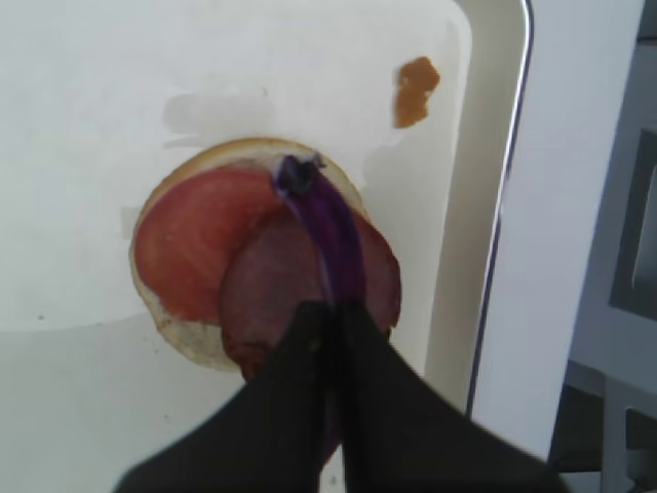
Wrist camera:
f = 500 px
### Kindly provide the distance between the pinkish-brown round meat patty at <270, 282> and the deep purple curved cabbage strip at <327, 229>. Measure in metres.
0.046m

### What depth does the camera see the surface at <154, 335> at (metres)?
0.192m

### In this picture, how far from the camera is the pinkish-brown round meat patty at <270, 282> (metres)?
0.162m

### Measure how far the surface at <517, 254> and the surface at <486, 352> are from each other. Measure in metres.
0.046m

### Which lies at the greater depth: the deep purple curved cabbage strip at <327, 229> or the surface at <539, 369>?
The surface at <539, 369>

